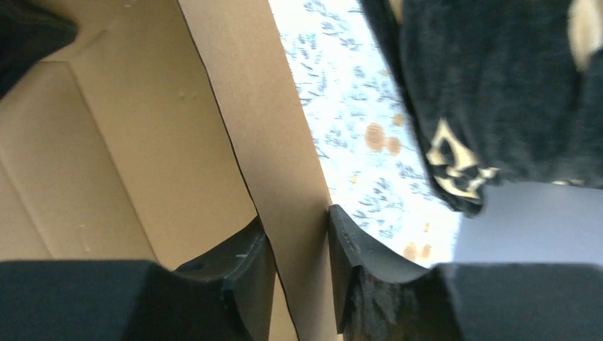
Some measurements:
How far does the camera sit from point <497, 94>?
roughly 13.6in
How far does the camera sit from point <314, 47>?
roughly 14.0in
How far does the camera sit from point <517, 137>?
roughly 14.1in
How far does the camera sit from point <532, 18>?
roughly 12.2in
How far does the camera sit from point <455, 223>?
roughly 20.7in
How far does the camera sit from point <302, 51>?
roughly 13.6in
